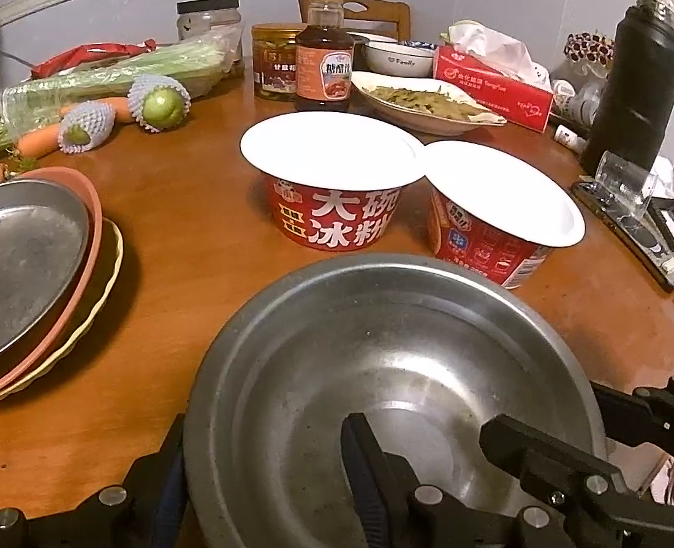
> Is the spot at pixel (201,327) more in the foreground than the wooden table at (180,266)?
yep
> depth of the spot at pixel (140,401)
Maybe 13.8 cm.
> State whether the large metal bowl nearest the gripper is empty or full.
It is empty.
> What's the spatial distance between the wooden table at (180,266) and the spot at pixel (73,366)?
Looks like 8.3 cm.
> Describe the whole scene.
A cluttered brown wooden table is seen from above a black gripper, with a large metal bowl in front and red-and-white tubs behind it. Vegetables and stacked round dishes are on the left, while a sauce bottle, jars, bowls, a dish of food and a red tissue box stand toward the back. A tall black bottle and other small items are on the right.
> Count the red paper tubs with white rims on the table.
There are two red tubs with white rims.
